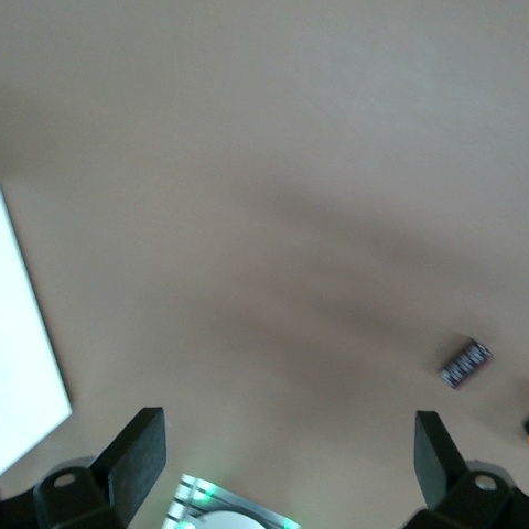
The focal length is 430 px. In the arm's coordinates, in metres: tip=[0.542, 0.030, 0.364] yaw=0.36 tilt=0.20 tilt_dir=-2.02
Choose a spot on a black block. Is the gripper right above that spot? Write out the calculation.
Black block: pixel (466, 362)
Spot straight below the gripper: (355, 238)
Offset right in the picture ≈ 0.137 m
Offset up in the picture ≈ -0.144 m
Picture right, in the arm's axes = (cos(yaw), sin(yaw)) = (cos(0.36), sin(0.36)) = (0.936, 0.352)
Picture up, in the arm's axes = (-sin(yaw), cos(yaw)) = (-0.352, 0.936)
Move = offset right · picture right + offset up · picture up = 0.137 · (0.936, 0.352) + (-0.144) · (-0.352, 0.936) = (0.179, -0.087) m
Target = tip + move = (0.542, 0.030) + (0.179, -0.087) = (0.721, -0.057) m
Length of the move = √(0.179² + (-0.087)²) = 0.199 m
Lined up (within 0.02 m)? 0.199 ≥ 0.02, so no
